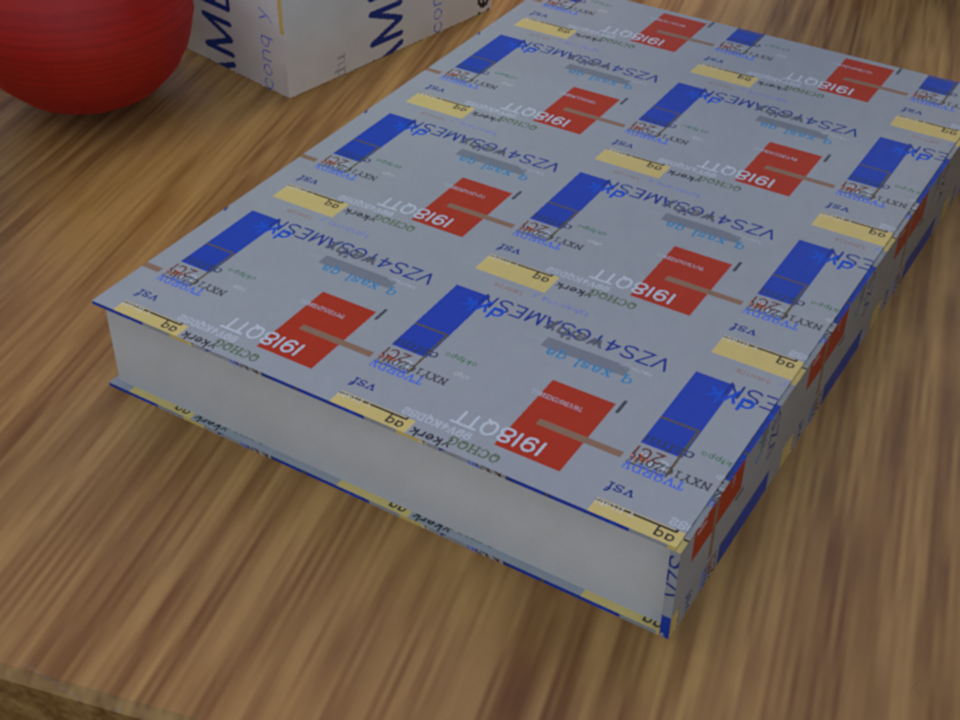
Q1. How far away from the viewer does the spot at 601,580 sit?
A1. 261 mm.

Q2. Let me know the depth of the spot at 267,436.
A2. 295 mm.

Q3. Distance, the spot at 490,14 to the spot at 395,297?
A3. 208 mm.

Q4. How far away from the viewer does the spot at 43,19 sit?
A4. 375 mm.

